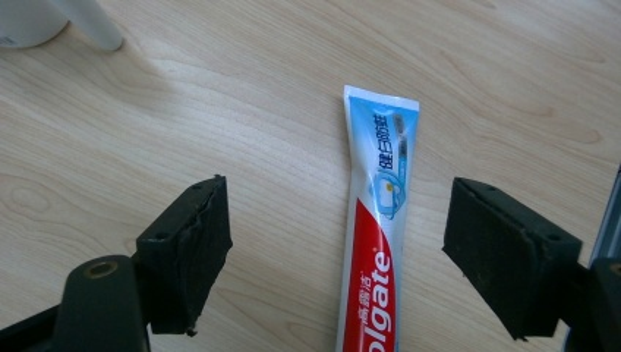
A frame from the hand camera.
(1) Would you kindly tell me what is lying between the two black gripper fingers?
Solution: A Colgate toothpaste tube
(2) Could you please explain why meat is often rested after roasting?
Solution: Resting lets the juices settle back into the meat, so less is lost when it is carved.
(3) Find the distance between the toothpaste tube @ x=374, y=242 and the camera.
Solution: That's 19cm.
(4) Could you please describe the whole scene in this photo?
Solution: A red, white and blue Colgate toothpaste tube lies on a light wood-grain surface, between two black gripper fingers. Part of a white object shows at the top left, and a dark-edged object is partly visible at the right edge.
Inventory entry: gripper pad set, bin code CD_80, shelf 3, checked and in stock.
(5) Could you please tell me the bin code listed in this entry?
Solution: CD_80
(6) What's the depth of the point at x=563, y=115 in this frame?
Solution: Depth: 25cm.
